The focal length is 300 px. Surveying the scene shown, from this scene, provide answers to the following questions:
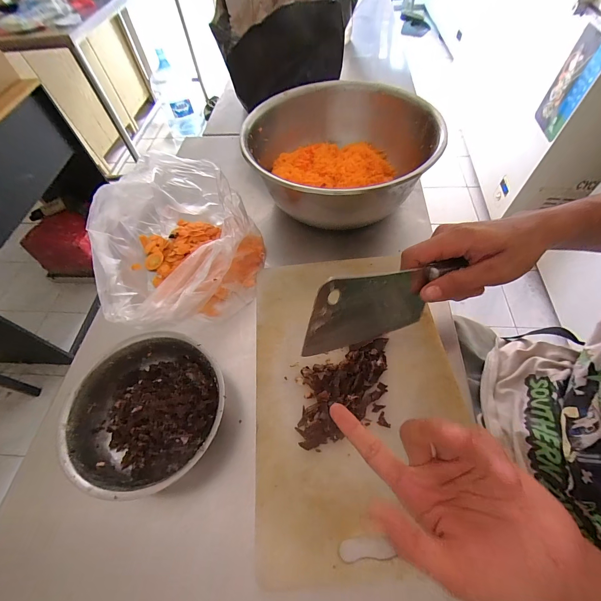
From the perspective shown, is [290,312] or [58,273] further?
[58,273]

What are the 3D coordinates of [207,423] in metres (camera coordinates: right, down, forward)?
(-0.101, 0.134, 0.326)

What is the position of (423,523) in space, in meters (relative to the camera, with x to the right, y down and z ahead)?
(0.086, 0.156, 0.209)

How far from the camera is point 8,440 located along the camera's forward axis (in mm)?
1082

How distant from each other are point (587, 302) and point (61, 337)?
1.990 m

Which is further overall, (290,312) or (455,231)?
(290,312)

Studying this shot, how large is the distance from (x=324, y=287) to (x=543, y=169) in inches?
56.30

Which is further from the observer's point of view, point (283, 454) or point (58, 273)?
point (58, 273)

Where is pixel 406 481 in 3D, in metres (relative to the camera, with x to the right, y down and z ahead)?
(0.079, 0.135, 0.223)

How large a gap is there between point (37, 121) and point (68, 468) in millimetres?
1264

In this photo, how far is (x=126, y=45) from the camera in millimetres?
1834

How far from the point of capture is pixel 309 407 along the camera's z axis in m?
0.333

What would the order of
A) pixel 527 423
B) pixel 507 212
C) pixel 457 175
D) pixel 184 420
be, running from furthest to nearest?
pixel 457 175, pixel 507 212, pixel 527 423, pixel 184 420

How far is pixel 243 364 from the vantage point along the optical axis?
38.2 centimetres

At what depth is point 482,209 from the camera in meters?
1.710

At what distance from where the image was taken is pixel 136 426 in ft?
1.047

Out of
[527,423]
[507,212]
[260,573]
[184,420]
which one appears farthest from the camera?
[507,212]

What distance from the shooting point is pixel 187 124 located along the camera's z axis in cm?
199.9

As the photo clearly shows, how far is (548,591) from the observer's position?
166 mm

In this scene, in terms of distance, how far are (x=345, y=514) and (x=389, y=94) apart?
579 mm

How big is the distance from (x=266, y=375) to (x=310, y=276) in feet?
0.496

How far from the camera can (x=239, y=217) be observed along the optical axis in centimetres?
42.0

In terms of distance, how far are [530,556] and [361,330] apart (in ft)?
0.574
